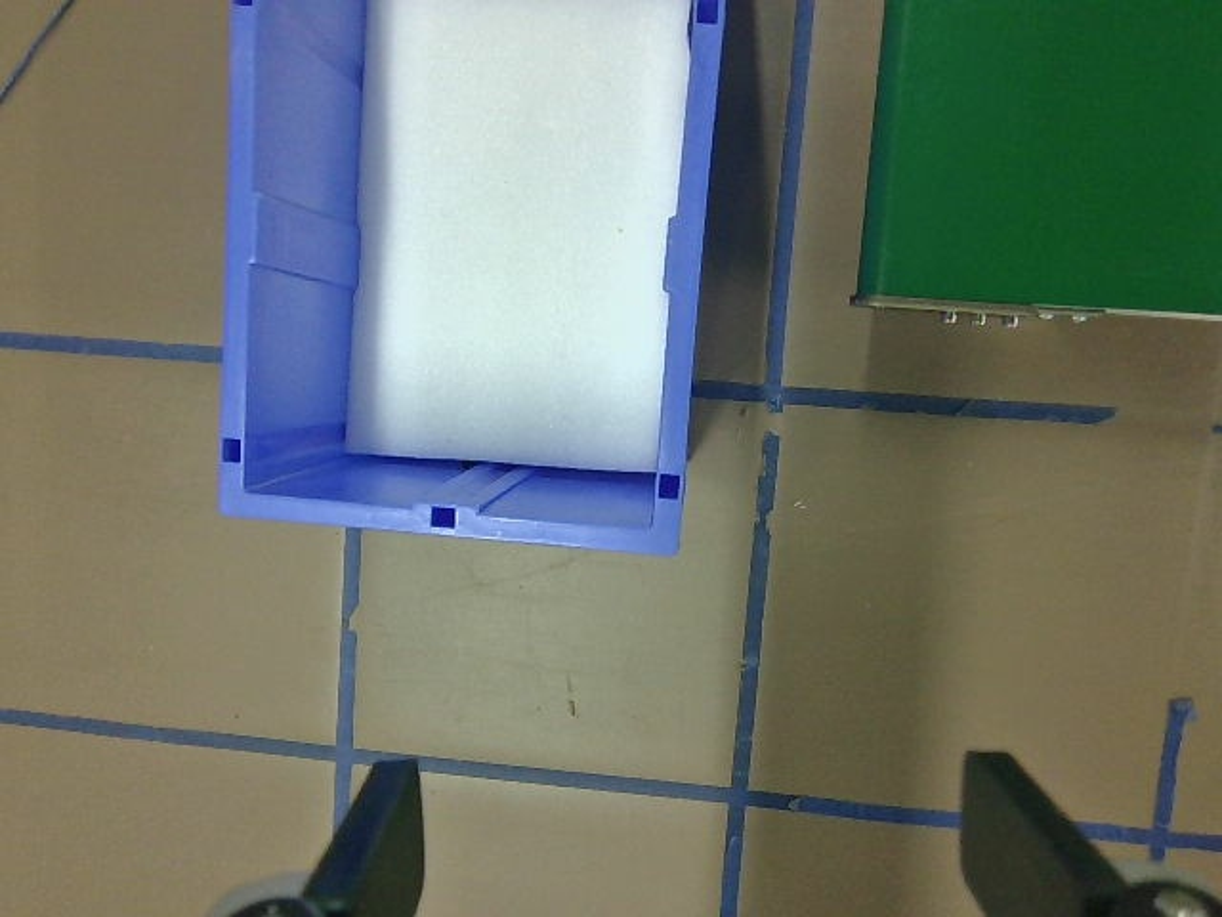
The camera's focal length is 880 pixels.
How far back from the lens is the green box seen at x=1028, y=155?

40 centimeters.

